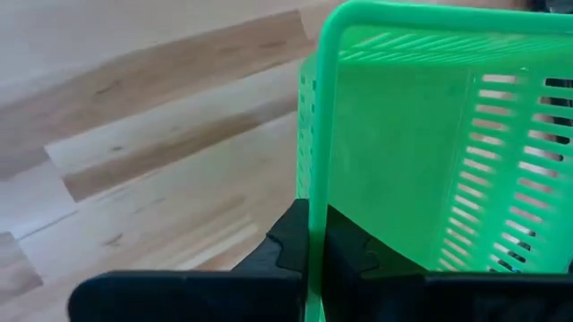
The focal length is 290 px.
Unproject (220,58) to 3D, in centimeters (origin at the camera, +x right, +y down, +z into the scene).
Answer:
(-5.8, -9.0, 24.7)

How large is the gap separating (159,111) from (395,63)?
0.581 ft

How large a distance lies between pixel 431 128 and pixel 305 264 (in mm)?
152

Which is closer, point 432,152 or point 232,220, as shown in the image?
point 432,152

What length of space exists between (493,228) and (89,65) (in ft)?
0.964

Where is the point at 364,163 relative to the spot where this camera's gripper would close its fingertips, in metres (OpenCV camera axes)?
(0.037, -0.019, 0.069)

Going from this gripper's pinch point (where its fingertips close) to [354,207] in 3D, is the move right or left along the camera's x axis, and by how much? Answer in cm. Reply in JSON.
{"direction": "right", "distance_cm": 3.2}

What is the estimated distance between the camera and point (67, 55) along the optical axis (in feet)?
0.669

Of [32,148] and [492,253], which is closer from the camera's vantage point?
[492,253]

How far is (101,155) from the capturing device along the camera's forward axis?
8.50 inches

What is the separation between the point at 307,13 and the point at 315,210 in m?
0.255

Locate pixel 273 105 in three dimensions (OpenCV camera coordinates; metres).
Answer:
(-0.014, -0.053, 0.269)

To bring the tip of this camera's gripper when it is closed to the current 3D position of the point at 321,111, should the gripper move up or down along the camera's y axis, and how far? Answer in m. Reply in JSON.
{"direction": "up", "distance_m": 0.032}

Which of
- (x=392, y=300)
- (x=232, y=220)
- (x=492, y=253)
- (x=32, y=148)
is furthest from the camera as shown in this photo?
(x=232, y=220)

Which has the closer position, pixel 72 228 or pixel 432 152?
pixel 432 152

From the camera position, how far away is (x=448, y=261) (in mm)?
200

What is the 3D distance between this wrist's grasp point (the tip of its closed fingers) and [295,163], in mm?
174

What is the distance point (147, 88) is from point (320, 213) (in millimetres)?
203

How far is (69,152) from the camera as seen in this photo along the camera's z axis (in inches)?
8.18

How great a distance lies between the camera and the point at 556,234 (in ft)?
0.485

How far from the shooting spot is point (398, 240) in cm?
20.0

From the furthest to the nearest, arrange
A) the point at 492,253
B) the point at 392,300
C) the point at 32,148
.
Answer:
1. the point at 32,148
2. the point at 492,253
3. the point at 392,300

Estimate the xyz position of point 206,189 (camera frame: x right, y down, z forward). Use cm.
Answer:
(-7.1, 2.2, 24.9)

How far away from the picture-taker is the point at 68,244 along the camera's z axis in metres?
0.211

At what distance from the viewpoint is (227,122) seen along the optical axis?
0.830ft

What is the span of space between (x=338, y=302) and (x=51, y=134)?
0.753ft

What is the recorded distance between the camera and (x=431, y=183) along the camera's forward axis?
0.634 feet
